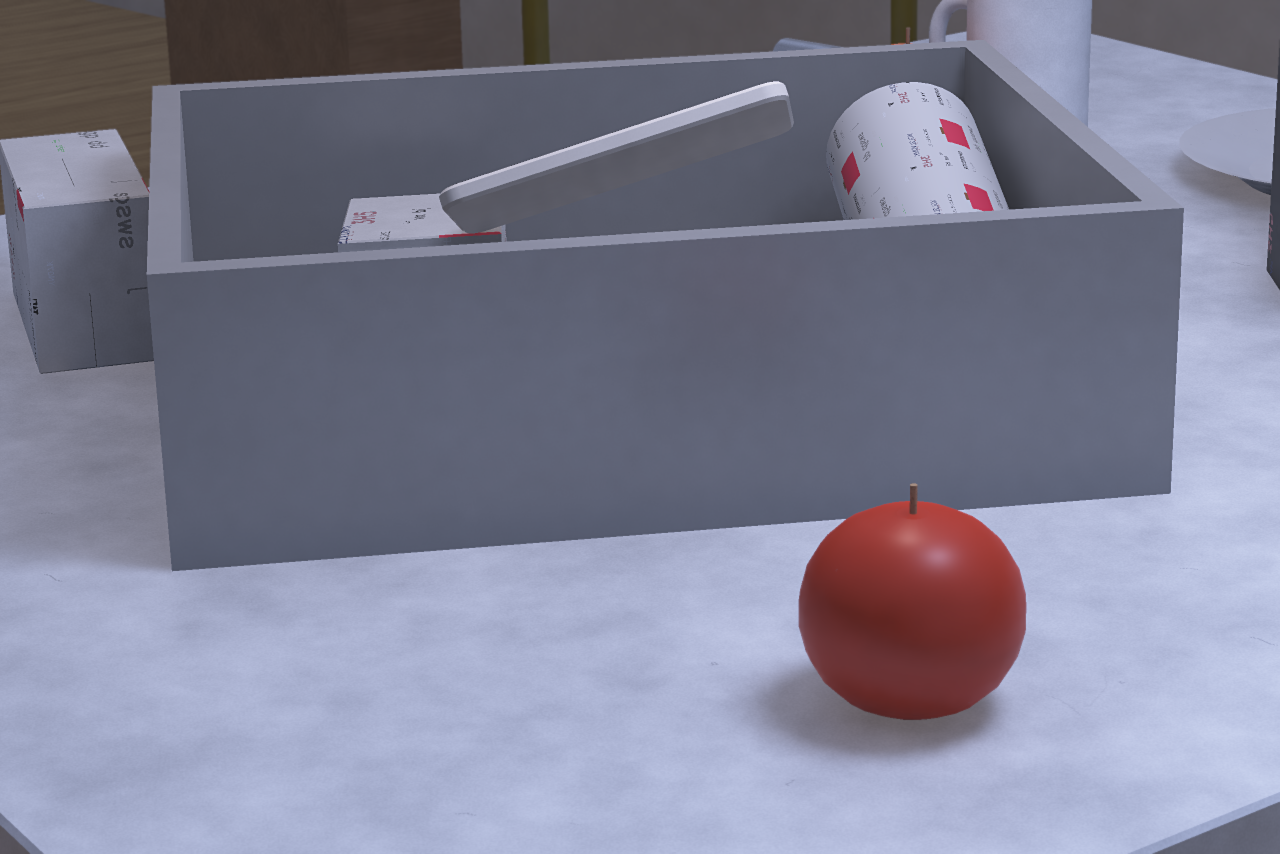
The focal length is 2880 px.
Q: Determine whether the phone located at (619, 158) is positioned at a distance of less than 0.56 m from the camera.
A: no
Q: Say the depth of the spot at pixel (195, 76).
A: 4.18 m
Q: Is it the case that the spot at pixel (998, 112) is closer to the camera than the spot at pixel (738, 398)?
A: no
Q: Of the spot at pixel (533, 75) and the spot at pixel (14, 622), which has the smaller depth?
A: the spot at pixel (14, 622)
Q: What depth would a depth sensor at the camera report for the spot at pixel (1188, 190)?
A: 1.58 m
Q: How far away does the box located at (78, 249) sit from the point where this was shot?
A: 1.32 m
